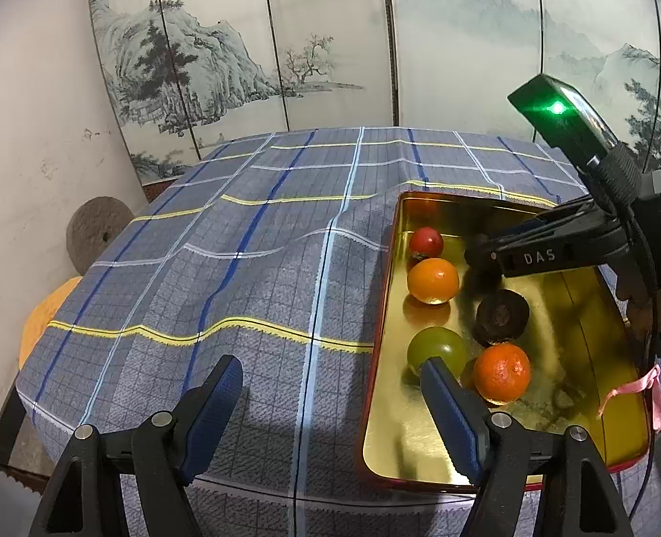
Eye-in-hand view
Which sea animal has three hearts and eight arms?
An octopus
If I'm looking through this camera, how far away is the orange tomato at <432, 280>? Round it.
About 20 centimetres.
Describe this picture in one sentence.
Black robot grippers reach over a table with a checked cloth, where a gold tray holds several round, colorful items, with landscape-painted panels behind.
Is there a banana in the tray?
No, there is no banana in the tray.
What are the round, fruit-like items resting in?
A shiny gold tray
